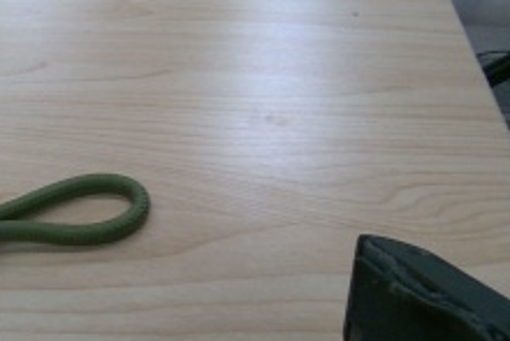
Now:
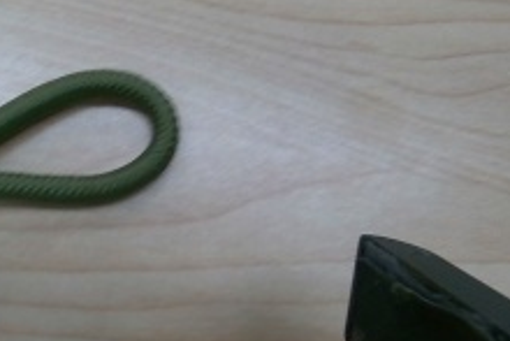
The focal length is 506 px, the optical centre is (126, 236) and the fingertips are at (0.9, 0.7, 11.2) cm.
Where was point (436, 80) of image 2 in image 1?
[317, 179]
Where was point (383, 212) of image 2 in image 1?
[300, 245]
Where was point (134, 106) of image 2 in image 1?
[119, 192]
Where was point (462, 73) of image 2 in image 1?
[332, 175]
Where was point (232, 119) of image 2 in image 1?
[186, 202]
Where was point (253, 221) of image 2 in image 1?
[206, 255]
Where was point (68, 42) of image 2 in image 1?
[81, 168]
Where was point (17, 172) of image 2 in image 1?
[41, 222]
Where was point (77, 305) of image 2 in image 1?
[75, 310]
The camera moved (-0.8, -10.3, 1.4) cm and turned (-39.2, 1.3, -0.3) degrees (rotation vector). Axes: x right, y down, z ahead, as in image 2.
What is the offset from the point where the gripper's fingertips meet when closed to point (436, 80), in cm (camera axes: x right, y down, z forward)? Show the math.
In image 1: (317, 179)
Lens distortion: small
With the camera's turn undone = (317, 179) rotated by (39.2, -1.3, 0.3) degrees = (381, -276)
Disparity in y = -276 − 80 = -356 px
Pixels from centre = -276 − 236 = -512 px
Depth = (focal length × move down − pixels from centre × move ahead) ÷ disparity = (506 × (-10.3) − (-512) × 1.4) ÷ (-356) = (-5211.8 − (-716.8)) ÷ (-356) = -4495 ÷ (-356) = 12.6 cm
Right of the camera = (x − centre x) × depth ÷ focal length = (436 − 126) × 12.6 ÷ 506 = 7.7 cm
Down from the camera = (y − centre y) × depth ÷ focal length = (80 − 236) × 12.6 ÷ 506 = -3.9 cm
From the fingertips = (right, down, depth) − fingertips = (7.7, -3.9, 12.6) − (0.9, 0.7, 11.2) = (6.8, -4.6, 1.4) cm
If I closed now, would that point be between the fingertips? no
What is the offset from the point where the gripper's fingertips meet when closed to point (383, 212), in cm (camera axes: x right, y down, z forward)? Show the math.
In image 1: (300, 245)
Lens distortion: small
With the camera's turn undone = (300, 245) rotated by (39.2, -1.3, 0.3) degrees = (333, -159)
Disparity in y = -159 − 212 = -371 px
Pixels from centre = -159 − 236 = -395 px
Depth = (focal length × move down − pixels from centre × move ahead) ÷ disparity = (506 × (-10.3) − (-395) × 1.4) ÷ (-371) = (-5211.8 − (-553)) ÷ (-371) = -4658.8 ÷ (-371) = 12.6 cm
Right of the camera = (x − centre x) × depth ÷ focal length = (383 − 126) × 12.6 ÷ 506 = 6.4 cm
Down from the camera = (y − centre y) × depth ÷ focal length = (212 − 236) × 12.6 ÷ 506 = -0.6 cm
From the fingertips = (right, down, depth) − fingertips = (6.4, -0.6, 12.6) − (0.9, 0.7, 11.2) = (5.5, -1.3, 1.4) cm
If I closed now, would that point be between the fingertips? no
